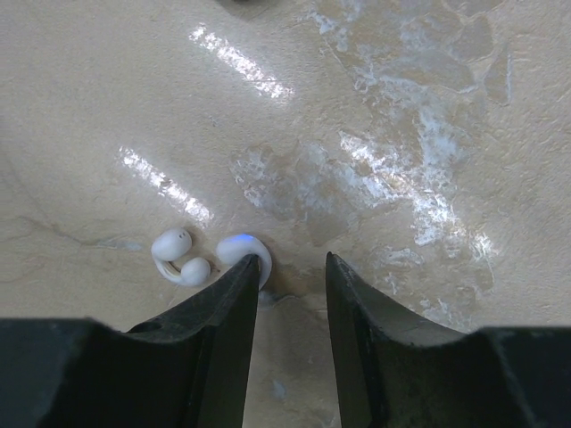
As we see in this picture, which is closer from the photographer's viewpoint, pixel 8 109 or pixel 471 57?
pixel 471 57

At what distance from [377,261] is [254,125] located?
0.264 ft

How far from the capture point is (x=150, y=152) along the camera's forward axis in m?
0.159

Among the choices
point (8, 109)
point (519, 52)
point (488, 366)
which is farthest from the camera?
point (8, 109)

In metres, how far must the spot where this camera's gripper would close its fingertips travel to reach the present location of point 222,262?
0.032

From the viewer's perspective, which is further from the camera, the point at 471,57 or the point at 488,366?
the point at 471,57

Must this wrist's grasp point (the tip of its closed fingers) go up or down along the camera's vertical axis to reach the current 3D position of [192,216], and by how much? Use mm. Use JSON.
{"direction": "up", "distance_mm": 19}

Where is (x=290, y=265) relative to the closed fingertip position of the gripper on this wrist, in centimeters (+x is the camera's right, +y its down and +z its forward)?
(0.0, 0.3, 0.8)

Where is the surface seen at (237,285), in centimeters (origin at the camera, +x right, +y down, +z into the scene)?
(-1.6, 2.0, 10.5)

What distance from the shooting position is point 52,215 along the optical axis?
16.7 cm

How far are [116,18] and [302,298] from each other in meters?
0.151

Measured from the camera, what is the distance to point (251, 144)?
15.5cm

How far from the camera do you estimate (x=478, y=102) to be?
5.66 inches

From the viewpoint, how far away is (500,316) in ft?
0.495

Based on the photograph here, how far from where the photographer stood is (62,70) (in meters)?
0.160

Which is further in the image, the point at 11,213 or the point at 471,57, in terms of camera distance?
the point at 11,213

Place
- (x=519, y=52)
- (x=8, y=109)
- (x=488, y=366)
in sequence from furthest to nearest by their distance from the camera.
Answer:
1. (x=8, y=109)
2. (x=519, y=52)
3. (x=488, y=366)

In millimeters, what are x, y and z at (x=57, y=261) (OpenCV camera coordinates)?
(-114, 21, 169)

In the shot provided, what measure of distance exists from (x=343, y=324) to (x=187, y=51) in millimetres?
133

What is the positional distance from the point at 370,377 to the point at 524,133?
0.432 ft

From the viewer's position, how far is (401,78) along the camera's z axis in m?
0.146

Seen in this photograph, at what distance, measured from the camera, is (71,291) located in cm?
17.0

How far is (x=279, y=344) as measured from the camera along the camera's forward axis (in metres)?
0.162

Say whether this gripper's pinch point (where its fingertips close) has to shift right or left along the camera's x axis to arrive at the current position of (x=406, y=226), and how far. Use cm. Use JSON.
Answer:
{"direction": "right", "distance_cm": 5.0}

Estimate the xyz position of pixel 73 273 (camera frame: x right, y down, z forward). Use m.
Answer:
(-0.106, 0.026, 0.169)

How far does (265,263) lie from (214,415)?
0.275 ft
